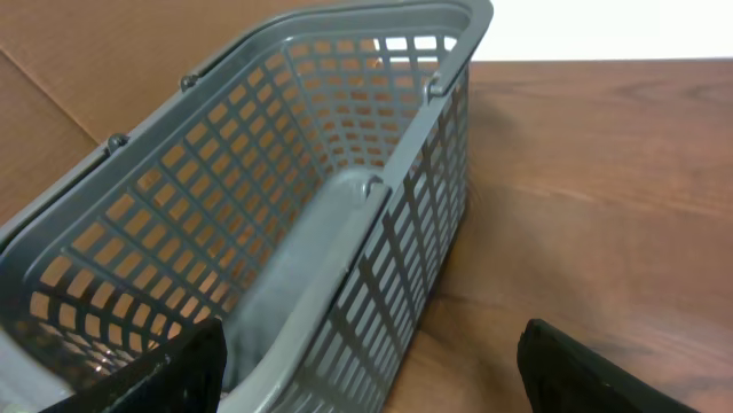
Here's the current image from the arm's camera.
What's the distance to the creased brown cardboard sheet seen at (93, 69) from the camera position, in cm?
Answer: Around 40.4 cm.
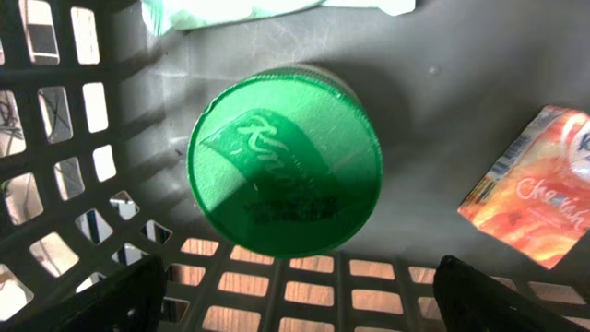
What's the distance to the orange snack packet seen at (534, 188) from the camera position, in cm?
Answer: Around 15.1 cm.
